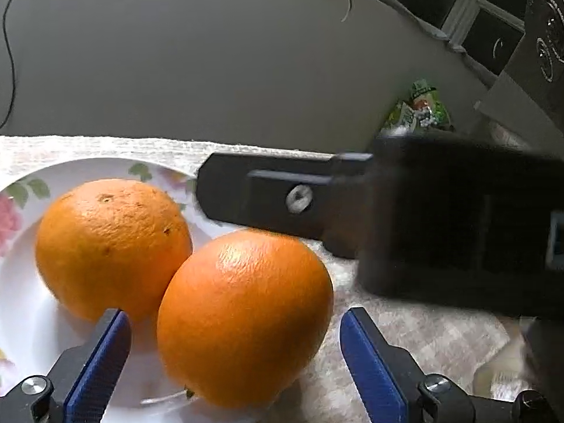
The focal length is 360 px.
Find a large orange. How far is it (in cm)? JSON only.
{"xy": [244, 314], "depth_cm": 11.5}
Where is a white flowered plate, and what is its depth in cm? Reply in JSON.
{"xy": [7, 327], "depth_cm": 13.8}
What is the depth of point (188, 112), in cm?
62.2
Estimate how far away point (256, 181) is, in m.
0.084
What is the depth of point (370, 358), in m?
0.086
